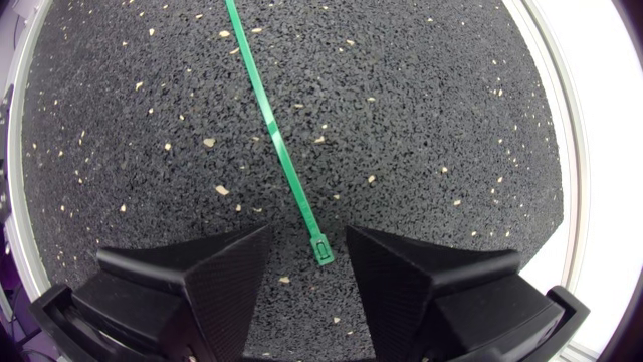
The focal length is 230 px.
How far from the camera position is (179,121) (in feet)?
0.359

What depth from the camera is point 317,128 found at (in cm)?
11.7

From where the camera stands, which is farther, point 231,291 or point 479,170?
point 479,170

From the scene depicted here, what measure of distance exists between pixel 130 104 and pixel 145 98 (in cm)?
1.3

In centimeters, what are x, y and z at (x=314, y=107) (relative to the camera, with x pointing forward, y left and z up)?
(11.7, -0.2, 3.3)

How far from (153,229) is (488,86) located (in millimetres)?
253

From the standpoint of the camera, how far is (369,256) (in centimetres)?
8.4

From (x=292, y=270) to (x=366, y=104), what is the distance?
100 mm

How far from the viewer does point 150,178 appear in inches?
4.23

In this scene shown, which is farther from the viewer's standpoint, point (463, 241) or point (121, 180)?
point (463, 241)

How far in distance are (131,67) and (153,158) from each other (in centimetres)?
6.8

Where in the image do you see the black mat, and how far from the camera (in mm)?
[422,121], 123 mm

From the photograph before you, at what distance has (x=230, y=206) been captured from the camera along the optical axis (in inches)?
4.43

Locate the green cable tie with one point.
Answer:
(276, 141)

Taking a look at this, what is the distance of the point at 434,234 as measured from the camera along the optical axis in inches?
4.88

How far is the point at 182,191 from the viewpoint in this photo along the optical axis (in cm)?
11.0

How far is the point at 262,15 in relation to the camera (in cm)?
11.4

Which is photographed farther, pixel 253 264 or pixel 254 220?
pixel 254 220

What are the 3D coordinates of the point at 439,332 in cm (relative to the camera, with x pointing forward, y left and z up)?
(3.7, -3.0, -3.8)
